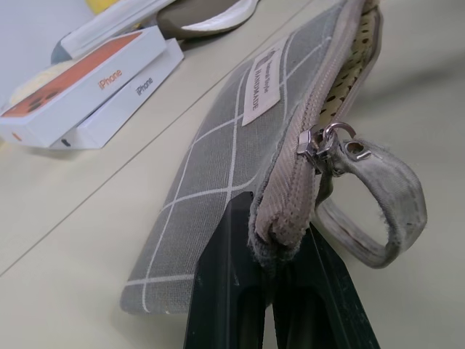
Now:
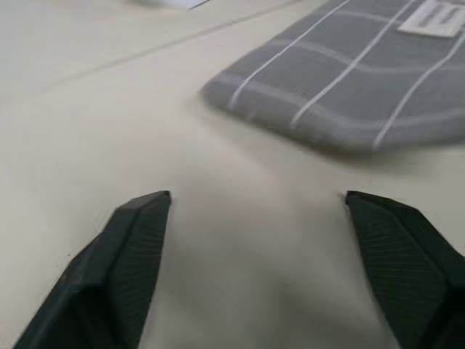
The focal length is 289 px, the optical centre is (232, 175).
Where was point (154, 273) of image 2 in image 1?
on the gripper
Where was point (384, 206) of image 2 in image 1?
on the gripper
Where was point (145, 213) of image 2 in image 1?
on the gripper
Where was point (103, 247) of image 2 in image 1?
on the gripper
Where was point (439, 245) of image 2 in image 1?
on the gripper
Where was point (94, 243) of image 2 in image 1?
on the gripper
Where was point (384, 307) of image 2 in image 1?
on the gripper
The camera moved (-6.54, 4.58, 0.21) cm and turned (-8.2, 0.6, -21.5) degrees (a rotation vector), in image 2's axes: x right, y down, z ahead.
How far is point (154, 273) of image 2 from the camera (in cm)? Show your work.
Match in image 1: it moves with the camera, so can't triangulate
Estimated depth ≈ 8.3 cm
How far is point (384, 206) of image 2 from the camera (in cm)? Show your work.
Match in image 1: it moves with the camera, so can't triangulate
Estimated depth ≈ 7.8 cm
